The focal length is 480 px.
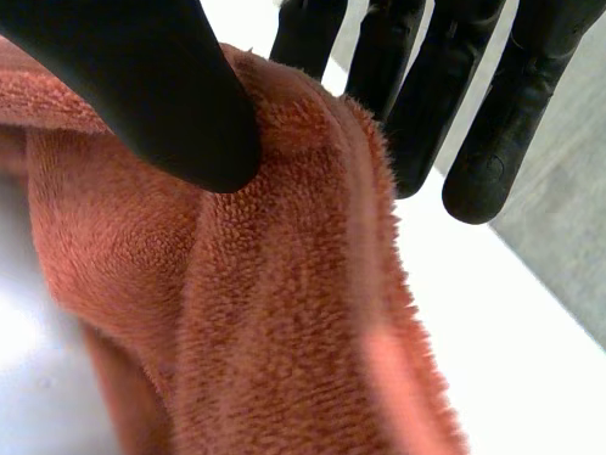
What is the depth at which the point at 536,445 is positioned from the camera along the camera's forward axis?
0.325 m

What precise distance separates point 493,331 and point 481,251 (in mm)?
158

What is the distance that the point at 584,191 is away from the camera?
1.889 feet

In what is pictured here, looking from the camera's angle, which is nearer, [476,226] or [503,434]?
[503,434]

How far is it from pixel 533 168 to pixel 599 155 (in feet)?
0.258

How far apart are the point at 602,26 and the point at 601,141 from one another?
0.142 m

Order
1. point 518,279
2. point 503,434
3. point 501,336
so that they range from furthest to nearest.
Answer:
point 518,279 → point 501,336 → point 503,434

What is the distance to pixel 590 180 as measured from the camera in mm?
570

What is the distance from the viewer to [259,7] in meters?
0.804

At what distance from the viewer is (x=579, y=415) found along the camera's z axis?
0.397 m

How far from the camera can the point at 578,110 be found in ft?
1.894

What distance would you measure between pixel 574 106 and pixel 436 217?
240 millimetres

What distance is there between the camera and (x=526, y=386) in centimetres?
37.8

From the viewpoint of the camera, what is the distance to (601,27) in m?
0.557

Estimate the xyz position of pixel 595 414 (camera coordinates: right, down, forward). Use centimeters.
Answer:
(26.1, 16.7, 41.7)

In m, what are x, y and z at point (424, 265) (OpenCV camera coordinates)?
(0.108, 0.034, 0.424)

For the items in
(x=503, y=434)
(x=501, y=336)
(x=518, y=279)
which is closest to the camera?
(x=503, y=434)

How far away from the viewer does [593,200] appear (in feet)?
1.870

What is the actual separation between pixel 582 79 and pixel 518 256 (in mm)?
238

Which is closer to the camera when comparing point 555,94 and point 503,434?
point 503,434

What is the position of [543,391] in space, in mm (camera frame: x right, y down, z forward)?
(198, 135, 388)

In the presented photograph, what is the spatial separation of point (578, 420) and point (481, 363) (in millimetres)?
113
